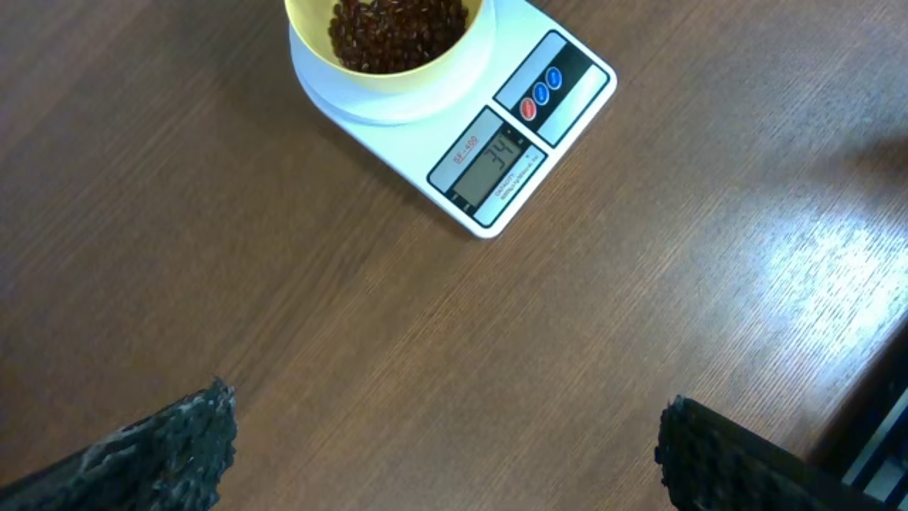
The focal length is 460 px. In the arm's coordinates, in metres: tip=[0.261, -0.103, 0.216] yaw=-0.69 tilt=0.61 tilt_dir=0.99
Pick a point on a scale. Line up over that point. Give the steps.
Scale: at (474, 135)
Spot straight below the gripper: (477, 354)
Offset right in the image ~ -0.002 m
Offset up in the image ~ 0.149 m
Image right, in the arm's axes = (cos(yaw), sin(yaw)) = (cos(-0.69), sin(-0.69)) = (0.771, -0.637)
Image up, in the arm's axes = (-sin(yaw), cos(yaw)) = (0.637, 0.771)
Move = offset right * image right + offset up * image up = -0.002 * (0.771, -0.637) + 0.149 * (0.637, 0.771) = (0.093, 0.116) m
Goal = tip + move = (0.261, -0.103) + (0.093, 0.116) = (0.354, 0.013) m
Distance to move = sqrt(0.093**2 + 0.116**2) = 0.149 m
Already lined up (within 0.02 m)? 0.149 >= 0.02, so no
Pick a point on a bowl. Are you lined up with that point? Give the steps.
Bowl: at (443, 66)
Spot straight below the gripper: (477, 354)
Offset right in the image ~ -0.019 m
Offset up in the image ~ 0.174 m
Image right, in the arm's axes = (cos(yaw), sin(yaw)) = (cos(-0.69), sin(-0.69)) = (0.771, -0.637)
Image up, in the arm's axes = (-sin(yaw), cos(yaw)) = (0.637, 0.771)
Move = offset right * image right + offset up * image up = -0.019 * (0.771, -0.637) + 0.174 * (0.637, 0.771) = (0.096, 0.146) m
Goal = tip + move = (0.261, -0.103) + (0.096, 0.146) = (0.357, 0.043) m
Distance to move = sqrt(0.096**2 + 0.146**2) = 0.175 m
Lined up (within 0.02 m)? 0.175 >= 0.02, so no
